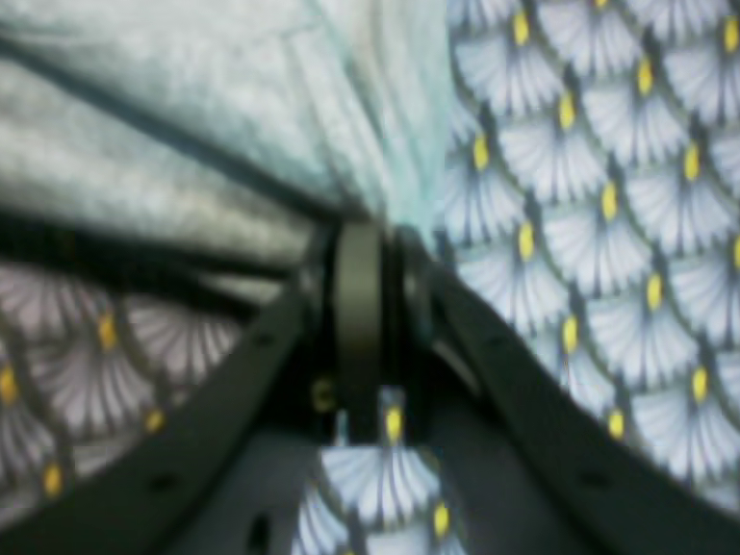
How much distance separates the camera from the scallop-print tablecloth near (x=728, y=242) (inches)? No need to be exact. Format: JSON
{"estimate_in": 6}
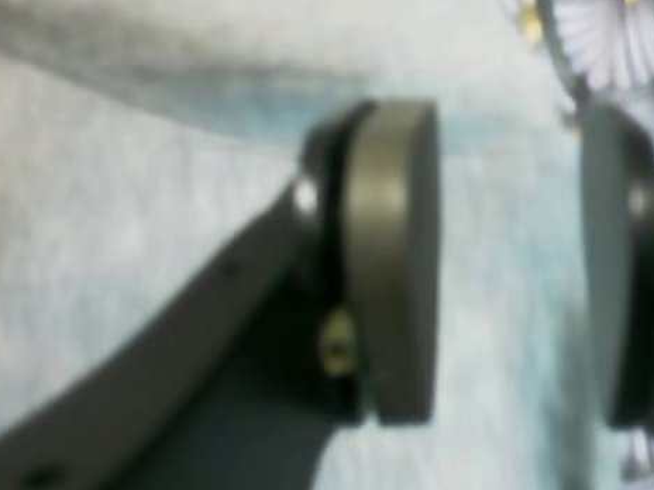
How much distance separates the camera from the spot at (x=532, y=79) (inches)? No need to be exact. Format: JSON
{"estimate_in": 7}
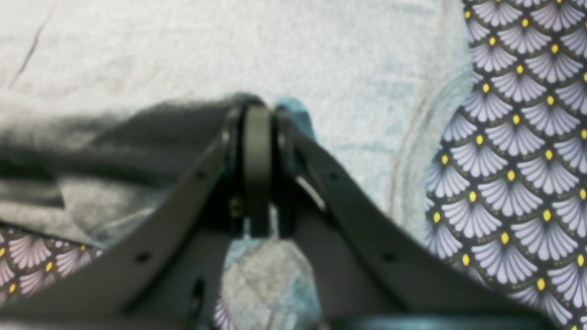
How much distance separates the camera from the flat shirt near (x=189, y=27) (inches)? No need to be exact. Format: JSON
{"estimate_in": 10}
